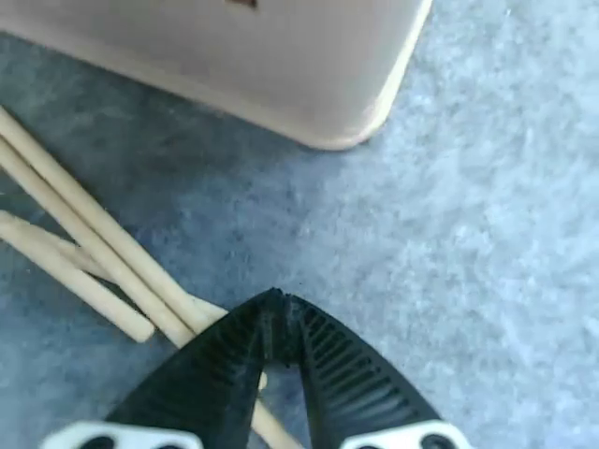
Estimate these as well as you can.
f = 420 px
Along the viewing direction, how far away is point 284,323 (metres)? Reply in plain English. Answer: About 0.114 metres.
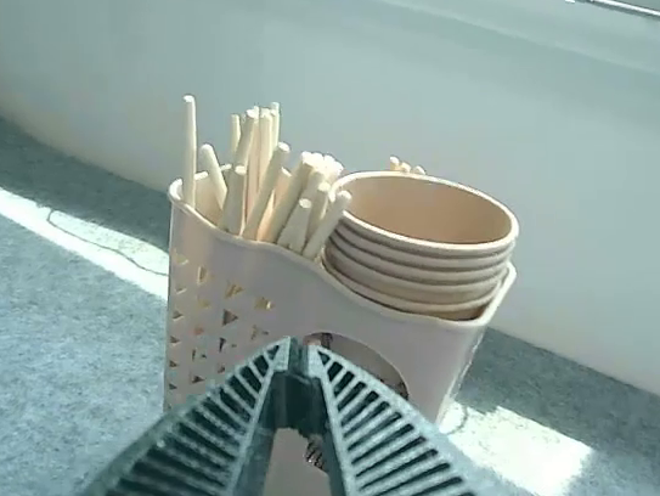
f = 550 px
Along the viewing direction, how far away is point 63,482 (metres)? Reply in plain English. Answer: About 0.284 metres.
